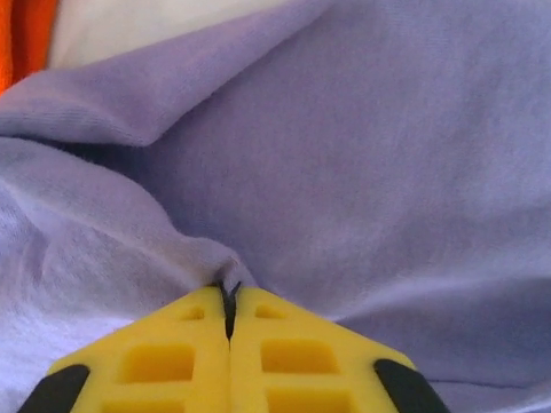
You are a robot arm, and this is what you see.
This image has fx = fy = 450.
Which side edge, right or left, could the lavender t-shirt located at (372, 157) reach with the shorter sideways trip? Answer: right
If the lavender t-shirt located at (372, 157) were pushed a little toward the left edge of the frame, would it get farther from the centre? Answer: no
